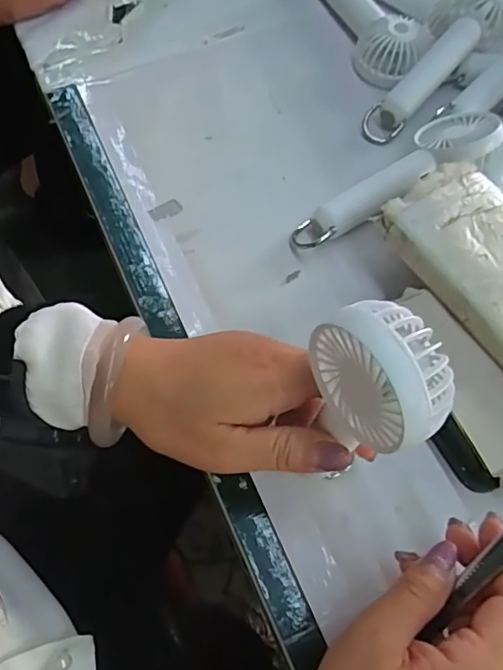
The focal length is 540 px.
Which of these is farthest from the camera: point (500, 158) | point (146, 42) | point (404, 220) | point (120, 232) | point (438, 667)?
point (146, 42)

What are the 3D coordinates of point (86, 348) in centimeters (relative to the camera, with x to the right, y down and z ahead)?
(-8.0, 0.7, 25.8)

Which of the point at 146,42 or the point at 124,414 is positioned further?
the point at 146,42

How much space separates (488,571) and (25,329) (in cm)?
24.7

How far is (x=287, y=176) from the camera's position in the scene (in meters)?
0.420

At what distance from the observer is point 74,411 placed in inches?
10.50

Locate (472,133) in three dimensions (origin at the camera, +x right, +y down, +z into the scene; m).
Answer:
(0.151, -0.138, 0.401)

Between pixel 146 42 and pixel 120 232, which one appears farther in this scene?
pixel 146 42

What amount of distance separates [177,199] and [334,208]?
0.112 metres

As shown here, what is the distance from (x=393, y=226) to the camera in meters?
0.347

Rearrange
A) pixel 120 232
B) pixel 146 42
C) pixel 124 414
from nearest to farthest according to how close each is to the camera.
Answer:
pixel 124 414 < pixel 120 232 < pixel 146 42

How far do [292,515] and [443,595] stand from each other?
0.091 meters

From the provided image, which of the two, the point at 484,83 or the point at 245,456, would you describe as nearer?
the point at 245,456

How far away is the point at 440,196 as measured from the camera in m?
0.352

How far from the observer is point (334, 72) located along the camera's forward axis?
475mm

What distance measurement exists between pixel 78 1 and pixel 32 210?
0.887 m

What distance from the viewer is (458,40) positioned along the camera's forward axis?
44.7 cm

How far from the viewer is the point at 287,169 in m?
0.425

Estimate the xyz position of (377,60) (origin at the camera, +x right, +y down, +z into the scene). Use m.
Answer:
(0.099, -0.219, 0.465)

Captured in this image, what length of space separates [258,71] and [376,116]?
0.108 meters

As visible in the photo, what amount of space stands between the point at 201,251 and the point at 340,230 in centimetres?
9.6

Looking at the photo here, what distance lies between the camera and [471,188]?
35.9cm

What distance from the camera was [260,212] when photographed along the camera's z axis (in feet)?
1.325
